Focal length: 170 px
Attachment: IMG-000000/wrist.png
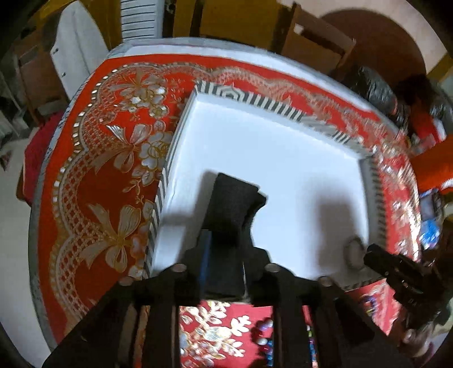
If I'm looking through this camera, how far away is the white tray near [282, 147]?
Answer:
22.1 centimetres
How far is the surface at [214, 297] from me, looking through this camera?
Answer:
12.1 centimetres
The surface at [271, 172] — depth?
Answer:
20.3 centimetres
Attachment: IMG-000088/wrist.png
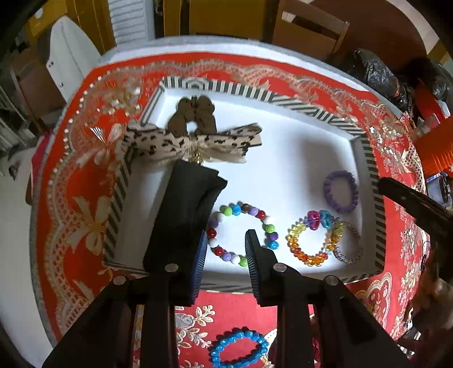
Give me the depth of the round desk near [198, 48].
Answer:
27.3 centimetres
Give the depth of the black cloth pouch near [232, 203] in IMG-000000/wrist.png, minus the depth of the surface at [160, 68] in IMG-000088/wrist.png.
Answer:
-8.5 centimetres
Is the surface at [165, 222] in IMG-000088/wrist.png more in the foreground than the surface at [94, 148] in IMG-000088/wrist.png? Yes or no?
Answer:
yes
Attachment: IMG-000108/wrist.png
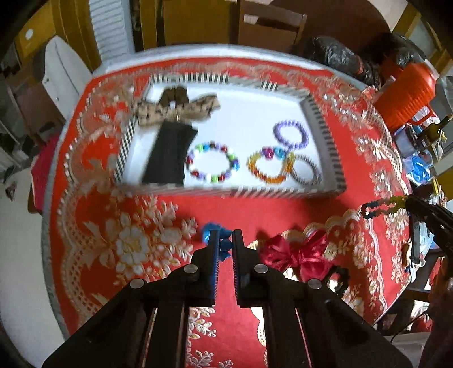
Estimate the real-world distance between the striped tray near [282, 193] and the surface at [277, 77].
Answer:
33.3 centimetres
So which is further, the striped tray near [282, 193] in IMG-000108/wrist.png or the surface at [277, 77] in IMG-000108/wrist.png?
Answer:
the surface at [277, 77] in IMG-000108/wrist.png
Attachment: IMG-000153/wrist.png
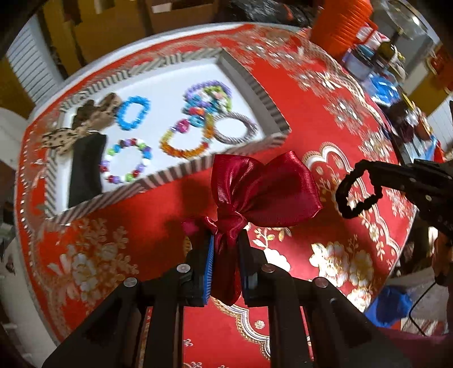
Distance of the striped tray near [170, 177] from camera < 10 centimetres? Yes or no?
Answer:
no
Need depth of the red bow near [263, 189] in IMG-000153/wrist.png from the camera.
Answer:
11.2 centimetres
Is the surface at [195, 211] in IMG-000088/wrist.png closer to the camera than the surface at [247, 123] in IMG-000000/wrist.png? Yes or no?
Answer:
yes
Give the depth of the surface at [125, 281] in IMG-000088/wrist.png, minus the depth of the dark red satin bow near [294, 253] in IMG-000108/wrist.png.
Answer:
-13.1 centimetres
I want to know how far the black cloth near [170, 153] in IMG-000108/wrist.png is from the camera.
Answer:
20.8 centimetres
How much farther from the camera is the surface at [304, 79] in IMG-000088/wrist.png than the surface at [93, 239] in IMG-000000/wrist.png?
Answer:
15.3 centimetres
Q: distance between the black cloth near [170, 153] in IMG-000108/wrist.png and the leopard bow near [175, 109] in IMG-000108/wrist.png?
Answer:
9.2 centimetres
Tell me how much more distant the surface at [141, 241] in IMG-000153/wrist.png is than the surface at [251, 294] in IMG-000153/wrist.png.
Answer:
10.1 centimetres
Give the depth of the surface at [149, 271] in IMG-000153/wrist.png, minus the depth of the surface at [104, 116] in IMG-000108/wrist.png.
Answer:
-9.3 centimetres
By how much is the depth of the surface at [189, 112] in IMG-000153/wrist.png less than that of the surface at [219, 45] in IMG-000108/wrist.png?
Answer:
17.4 centimetres
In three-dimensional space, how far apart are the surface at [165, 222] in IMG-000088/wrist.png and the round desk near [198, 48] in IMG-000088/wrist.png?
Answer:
35.4 centimetres
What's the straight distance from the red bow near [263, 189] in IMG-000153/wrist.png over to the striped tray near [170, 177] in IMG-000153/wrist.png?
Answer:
10.9 centimetres
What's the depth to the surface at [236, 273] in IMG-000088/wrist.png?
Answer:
15.7 centimetres
